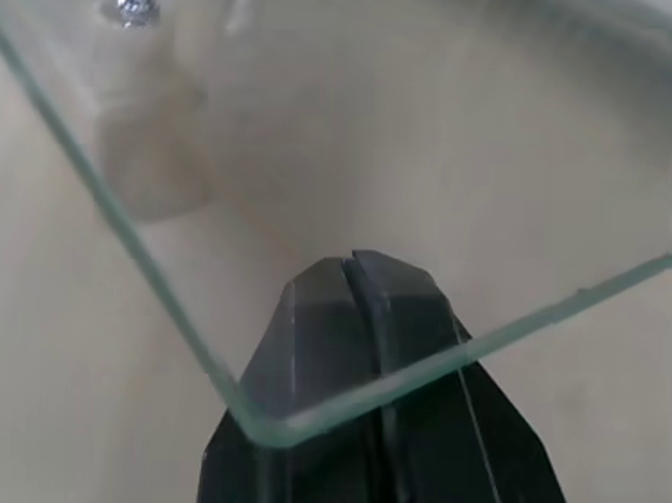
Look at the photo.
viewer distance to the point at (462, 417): 6.6 cm
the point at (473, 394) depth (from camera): 6.8 cm
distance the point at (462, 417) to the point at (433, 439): 0.4 cm
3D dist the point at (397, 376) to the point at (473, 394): 0.7 cm
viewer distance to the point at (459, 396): 6.7 cm
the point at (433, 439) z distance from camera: 6.3 cm
